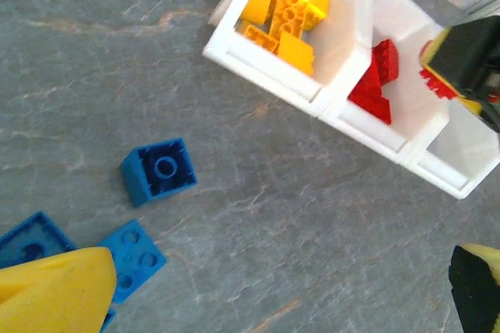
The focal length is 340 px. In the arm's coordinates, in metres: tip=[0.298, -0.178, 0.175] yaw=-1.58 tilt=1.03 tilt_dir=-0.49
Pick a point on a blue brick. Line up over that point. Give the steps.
Blue brick: at (36, 239)
Going straight down, the gripper lands at: (143, 274)
Error right in the image ≈ -0.052 m
Error up in the image ≈ 0.017 m
Image right, in the arm's axes = (cos(yaw), sin(yaw)) = (cos(-1.58), sin(-1.58)) = (-0.009, -1.000)
Image up, in the arm's axes = (-sin(yaw), cos(yaw)) = (1.000, -0.009)
Move = error right × image right + error up × image up = -0.052 × (-0.009, -1.000) + 0.017 × (1.000, -0.009) = (0.017, 0.052) m
Target = tip + move = (0.298, -0.178) + (0.017, 0.052) = (0.315, -0.126) m
Distance to move = √(0.017² + 0.052²) = 0.055 m
Lined up before the move (within 0.02 m)? 0.055 ≥ 0.02, so no
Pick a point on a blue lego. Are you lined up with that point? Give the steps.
Blue lego: at (158, 170)
Going straight down, the gripper lands at: (143, 274)
Error right in the image ≈ 0.001 m
Error up in the image ≈ 0.060 m
Image right, in the arm's axes = (cos(yaw), sin(yaw)) = (cos(-1.58), sin(-1.58)) = (-0.009, -1.000)
Image up, in the arm's axes = (-sin(yaw), cos(yaw)) = (1.000, -0.009)
Move = error right × image right + error up × image up = 0.001 × (-0.009, -1.000) + 0.060 × (1.000, -0.009) = (0.060, -0.002) m
Target = tip + move = (0.298, -0.178) + (0.060, -0.002) = (0.358, -0.180) m
Distance to move = √(0.060² + (-0.002)²) = 0.060 m
Lined up (within 0.02 m)? 0.060 ≥ 0.02, so no
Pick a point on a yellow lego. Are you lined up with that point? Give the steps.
Yellow lego: at (294, 52)
Going straight down, the gripper lands at: (143, 274)
Error right in the image ≈ 0.109 m
Error up in the image ≈ 0.195 m
Image right, in the arm's axes = (cos(yaw), sin(yaw)) = (cos(-1.58), sin(-1.58)) = (-0.009, -1.000)
Image up, in the arm's axes = (-sin(yaw), cos(yaw)) = (1.000, -0.009)
Move = error right × image right + error up × image up = 0.109 × (-0.009, -1.000) + 0.195 × (1.000, -0.009) = (0.194, -0.111) m
Target = tip + move = (0.298, -0.178) + (0.194, -0.111) = (0.492, -0.289) m
Distance to move = √(0.194² + (-0.111)²) = 0.224 m
Lined up (within 0.02 m)? 0.224 ≥ 0.02, so no
